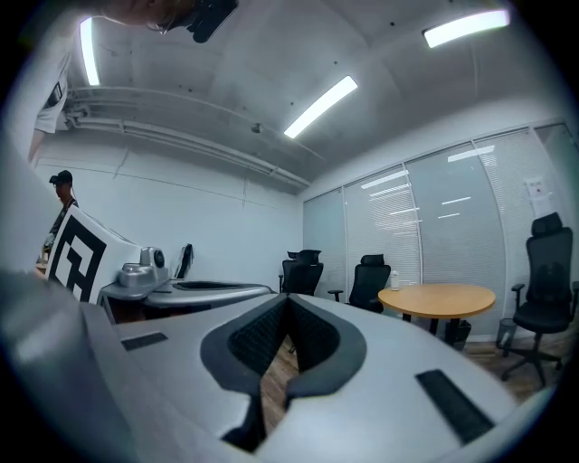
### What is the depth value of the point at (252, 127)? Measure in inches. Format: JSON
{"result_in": 64.9}

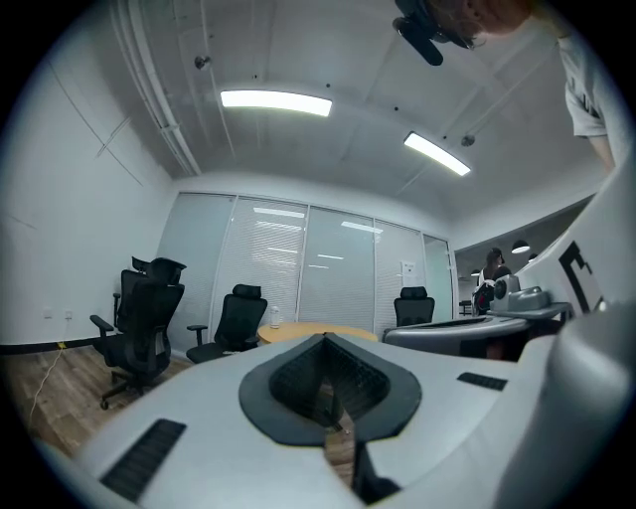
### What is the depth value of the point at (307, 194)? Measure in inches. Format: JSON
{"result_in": 86.7}

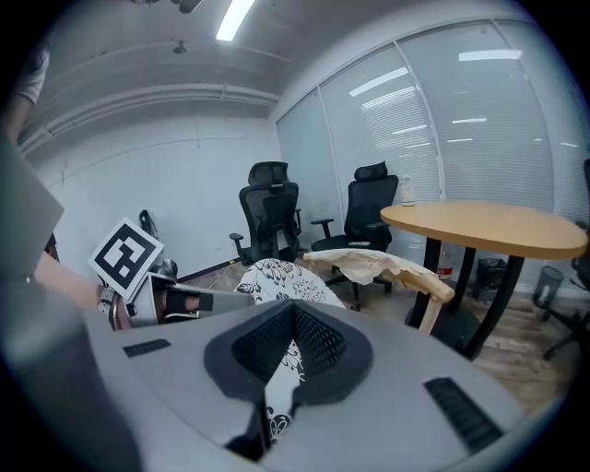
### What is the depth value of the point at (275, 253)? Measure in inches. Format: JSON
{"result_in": 42.2}

